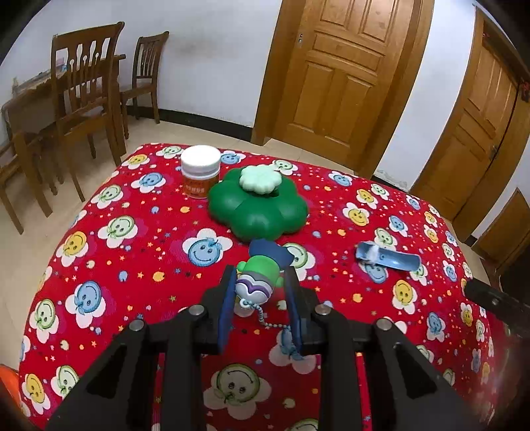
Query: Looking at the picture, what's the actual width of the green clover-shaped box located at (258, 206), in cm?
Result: approximately 8.4 cm
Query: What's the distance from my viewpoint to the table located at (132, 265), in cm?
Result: approximately 13.2 cm
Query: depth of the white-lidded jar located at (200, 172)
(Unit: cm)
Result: approximately 17.9 cm
